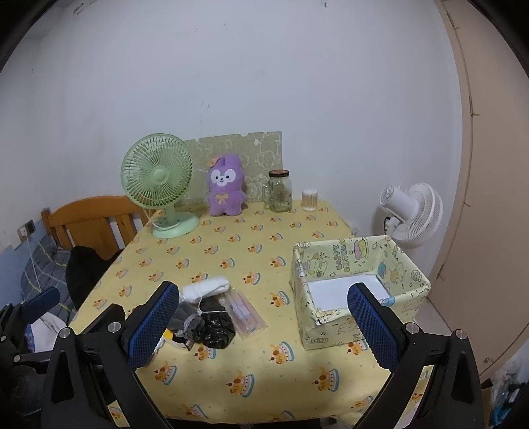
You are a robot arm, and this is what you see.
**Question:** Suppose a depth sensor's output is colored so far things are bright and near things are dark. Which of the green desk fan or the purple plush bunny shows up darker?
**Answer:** the green desk fan

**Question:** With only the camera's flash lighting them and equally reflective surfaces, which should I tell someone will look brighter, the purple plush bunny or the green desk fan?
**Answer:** the green desk fan

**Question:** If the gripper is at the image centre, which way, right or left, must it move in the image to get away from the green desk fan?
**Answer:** right

